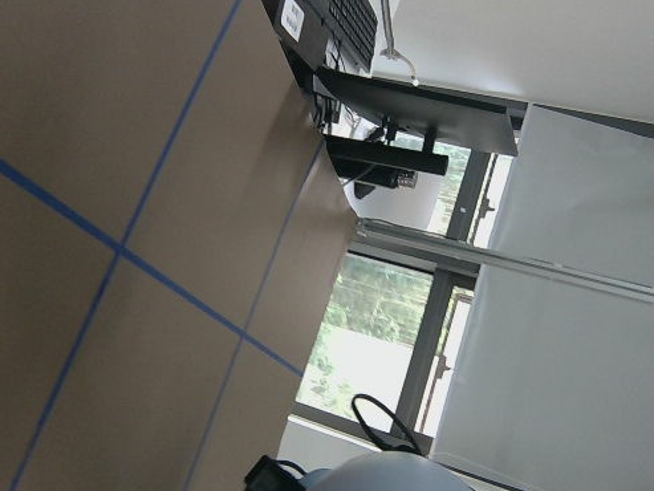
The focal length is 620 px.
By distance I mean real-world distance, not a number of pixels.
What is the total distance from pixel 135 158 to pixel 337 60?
2.618 ft

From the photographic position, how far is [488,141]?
1.121 meters

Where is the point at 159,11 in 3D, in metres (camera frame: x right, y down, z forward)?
(-0.180, -0.252, 0.670)

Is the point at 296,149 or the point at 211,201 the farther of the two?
the point at 296,149

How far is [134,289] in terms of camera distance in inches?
29.72

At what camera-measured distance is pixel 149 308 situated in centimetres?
79.5

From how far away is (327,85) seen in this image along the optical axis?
1.100 meters

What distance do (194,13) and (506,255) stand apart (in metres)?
0.953

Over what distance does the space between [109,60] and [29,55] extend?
3.83 inches

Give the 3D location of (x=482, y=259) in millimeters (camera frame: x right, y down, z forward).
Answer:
(364, 33, 1436)

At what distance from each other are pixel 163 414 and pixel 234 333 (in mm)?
193

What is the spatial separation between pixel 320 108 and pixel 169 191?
51.0 centimetres

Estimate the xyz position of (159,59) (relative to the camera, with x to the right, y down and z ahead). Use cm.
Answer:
(-18.6, -20.7, 69.2)

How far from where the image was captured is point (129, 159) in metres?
0.685

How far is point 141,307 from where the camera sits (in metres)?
0.776

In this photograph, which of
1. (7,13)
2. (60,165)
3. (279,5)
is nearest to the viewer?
(7,13)

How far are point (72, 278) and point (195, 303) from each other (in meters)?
0.266

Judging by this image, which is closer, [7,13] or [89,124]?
[7,13]

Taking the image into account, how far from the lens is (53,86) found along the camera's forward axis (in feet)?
1.856

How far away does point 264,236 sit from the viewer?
1055mm

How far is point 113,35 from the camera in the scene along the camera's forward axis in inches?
24.32

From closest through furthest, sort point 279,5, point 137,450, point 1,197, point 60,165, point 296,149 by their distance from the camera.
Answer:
point 1,197 < point 60,165 < point 137,450 < point 279,5 < point 296,149

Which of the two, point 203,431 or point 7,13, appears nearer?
point 7,13
